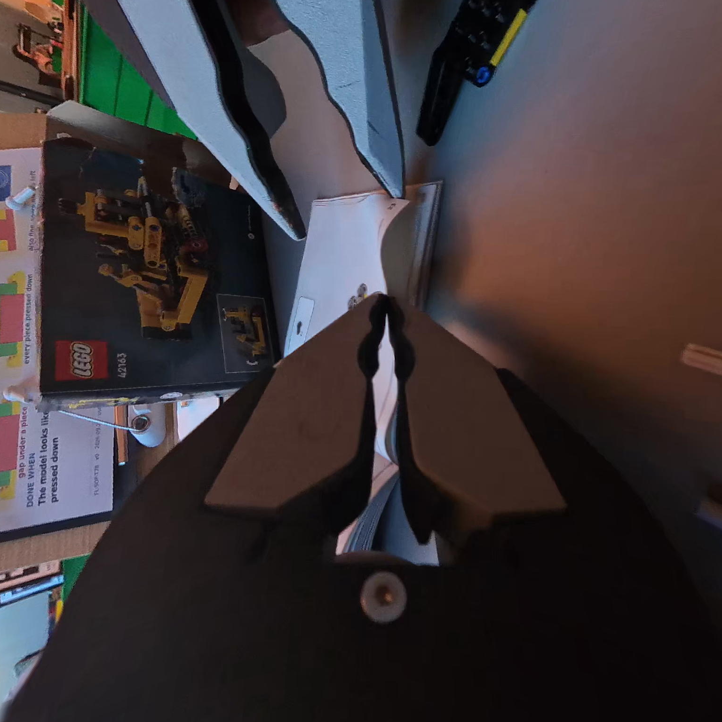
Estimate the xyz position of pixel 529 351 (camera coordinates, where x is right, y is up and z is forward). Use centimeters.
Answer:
(5.5, 0.3, 11.8)

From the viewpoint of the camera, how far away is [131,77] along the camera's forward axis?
34.1 cm

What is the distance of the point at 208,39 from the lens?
122mm

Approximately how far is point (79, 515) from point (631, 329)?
323 mm

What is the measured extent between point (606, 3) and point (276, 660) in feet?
0.526

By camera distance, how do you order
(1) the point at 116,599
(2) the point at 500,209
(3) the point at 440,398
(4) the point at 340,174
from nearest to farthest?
(1) the point at 116,599 < (3) the point at 440,398 < (2) the point at 500,209 < (4) the point at 340,174

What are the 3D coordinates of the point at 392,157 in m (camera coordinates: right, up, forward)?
(0.013, 0.076, 0.135)

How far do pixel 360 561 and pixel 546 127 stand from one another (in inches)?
6.92

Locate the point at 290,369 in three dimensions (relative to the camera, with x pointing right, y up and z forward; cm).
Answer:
(-1.7, -0.2, 9.7)

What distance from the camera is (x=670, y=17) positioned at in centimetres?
8.1

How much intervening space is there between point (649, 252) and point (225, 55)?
15.2 centimetres

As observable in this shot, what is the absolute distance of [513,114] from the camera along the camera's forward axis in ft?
0.382

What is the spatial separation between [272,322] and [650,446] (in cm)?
22.3

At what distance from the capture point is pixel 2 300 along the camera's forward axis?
0.946 ft

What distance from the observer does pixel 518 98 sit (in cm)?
11.5

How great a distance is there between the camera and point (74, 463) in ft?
0.901

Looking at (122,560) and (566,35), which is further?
(566,35)

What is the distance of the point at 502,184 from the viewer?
0.122 metres

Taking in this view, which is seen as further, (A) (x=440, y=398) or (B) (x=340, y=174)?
(B) (x=340, y=174)

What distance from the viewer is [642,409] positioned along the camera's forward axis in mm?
94

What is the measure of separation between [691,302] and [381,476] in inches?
5.22

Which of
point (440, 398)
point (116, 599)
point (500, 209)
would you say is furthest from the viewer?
point (500, 209)

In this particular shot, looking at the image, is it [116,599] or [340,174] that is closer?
[116,599]
